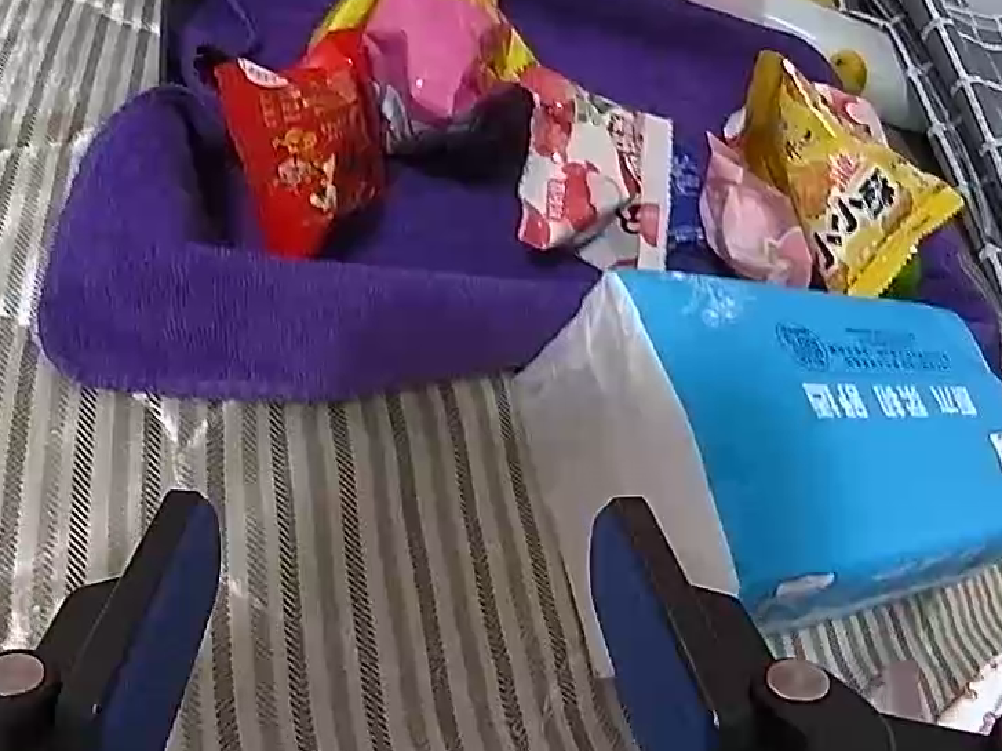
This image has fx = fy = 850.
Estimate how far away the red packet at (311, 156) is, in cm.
21.2
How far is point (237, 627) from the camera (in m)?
0.17
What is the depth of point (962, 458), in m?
0.19
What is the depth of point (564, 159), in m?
0.25
